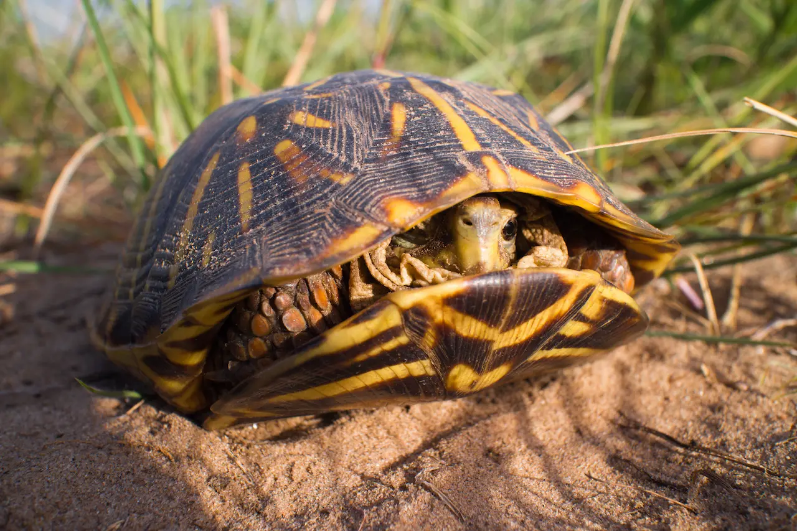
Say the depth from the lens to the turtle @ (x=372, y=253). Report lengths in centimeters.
Around 11.8 cm.
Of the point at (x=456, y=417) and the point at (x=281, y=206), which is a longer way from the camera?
The point at (x=456, y=417) is farther.
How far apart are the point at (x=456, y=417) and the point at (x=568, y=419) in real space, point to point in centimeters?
It's about 2.4 cm.
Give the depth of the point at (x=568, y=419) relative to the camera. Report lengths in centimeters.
Estimated at 13.8 cm.
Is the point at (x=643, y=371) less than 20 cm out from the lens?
Yes.
